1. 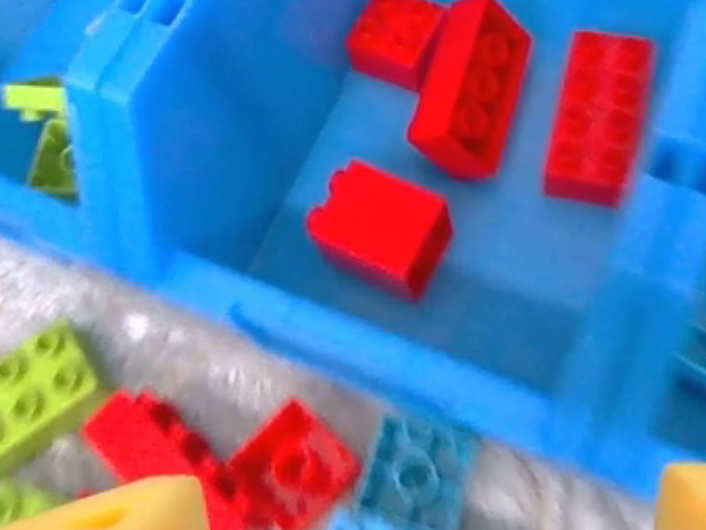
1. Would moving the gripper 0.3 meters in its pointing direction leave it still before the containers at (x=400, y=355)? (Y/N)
N.
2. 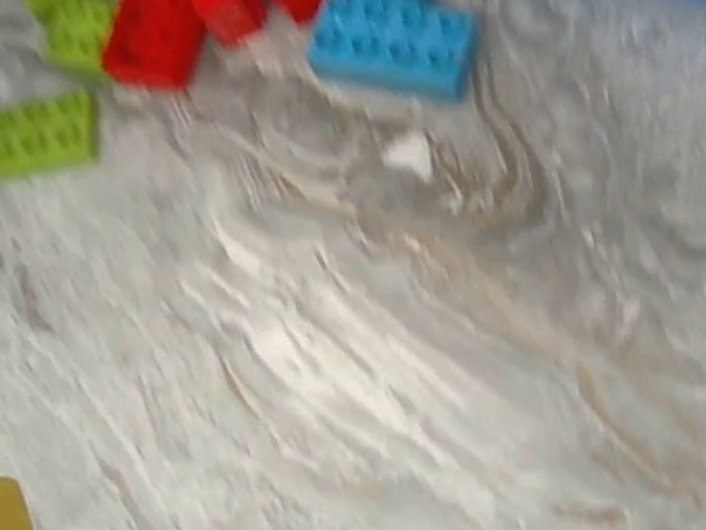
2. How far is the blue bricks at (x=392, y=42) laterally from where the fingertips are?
0.012 meters left.
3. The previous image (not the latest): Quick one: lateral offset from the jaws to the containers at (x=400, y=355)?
0.007 meters left.
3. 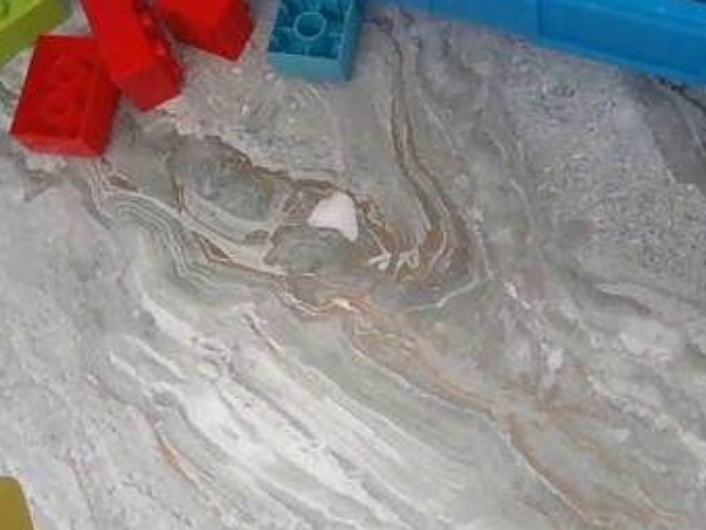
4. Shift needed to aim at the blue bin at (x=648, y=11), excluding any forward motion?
0.082 meters right, 0.008 meters up.
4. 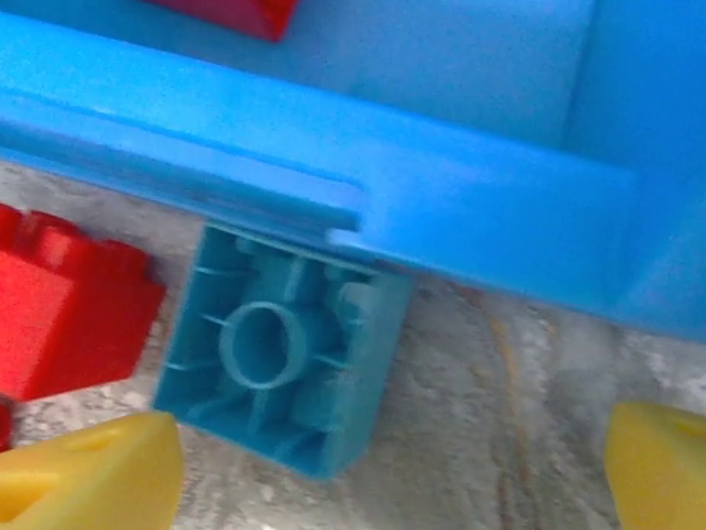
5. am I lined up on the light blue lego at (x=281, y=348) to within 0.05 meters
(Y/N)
Y.
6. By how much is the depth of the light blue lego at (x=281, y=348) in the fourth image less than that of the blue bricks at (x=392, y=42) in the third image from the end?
0.221 meters.
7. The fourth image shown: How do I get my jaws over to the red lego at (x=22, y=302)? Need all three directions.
0.056 meters left, 0.021 meters up, 0.005 meters forward.
